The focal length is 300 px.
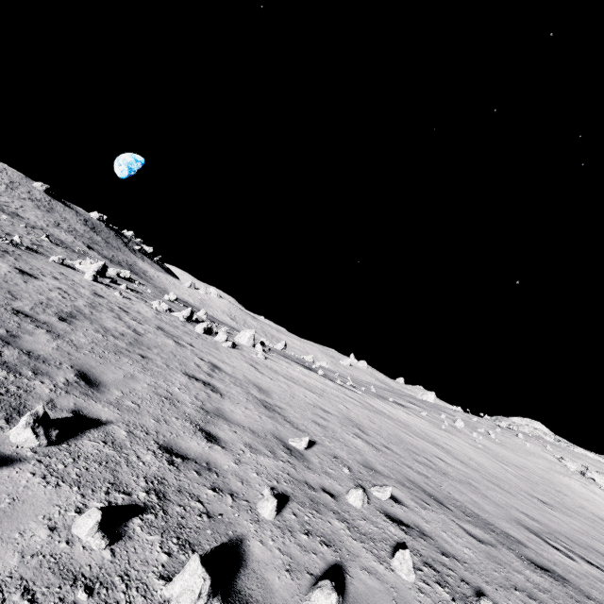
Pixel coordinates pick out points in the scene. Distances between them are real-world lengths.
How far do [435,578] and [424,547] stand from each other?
0.74m

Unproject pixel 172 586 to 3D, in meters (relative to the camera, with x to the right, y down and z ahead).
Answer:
(-1.03, 2.26, 2.40)

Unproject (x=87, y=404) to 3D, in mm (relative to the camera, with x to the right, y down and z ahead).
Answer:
(-3219, 1535, 4527)

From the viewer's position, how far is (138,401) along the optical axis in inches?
213

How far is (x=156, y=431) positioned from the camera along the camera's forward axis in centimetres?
468

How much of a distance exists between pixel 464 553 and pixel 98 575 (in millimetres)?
6074

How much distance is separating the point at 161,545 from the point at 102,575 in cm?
55

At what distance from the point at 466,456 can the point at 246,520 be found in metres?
15.7

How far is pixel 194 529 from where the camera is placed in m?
3.12

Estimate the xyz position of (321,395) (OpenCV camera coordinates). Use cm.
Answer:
(90, 436, 1402)

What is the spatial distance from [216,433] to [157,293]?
1621 inches

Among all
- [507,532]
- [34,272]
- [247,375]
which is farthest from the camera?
[34,272]

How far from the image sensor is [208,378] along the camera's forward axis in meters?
8.80

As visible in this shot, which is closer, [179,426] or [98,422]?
[98,422]

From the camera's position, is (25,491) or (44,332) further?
(44,332)

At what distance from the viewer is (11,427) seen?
3.33 meters

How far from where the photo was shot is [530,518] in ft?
33.4

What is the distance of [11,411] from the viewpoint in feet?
11.8

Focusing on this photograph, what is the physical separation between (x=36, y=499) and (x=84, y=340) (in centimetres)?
556

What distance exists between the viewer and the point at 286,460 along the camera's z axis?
582 cm

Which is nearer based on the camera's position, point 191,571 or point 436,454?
point 191,571

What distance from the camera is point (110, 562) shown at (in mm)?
2398

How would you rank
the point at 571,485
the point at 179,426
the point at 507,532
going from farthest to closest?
1. the point at 571,485
2. the point at 507,532
3. the point at 179,426
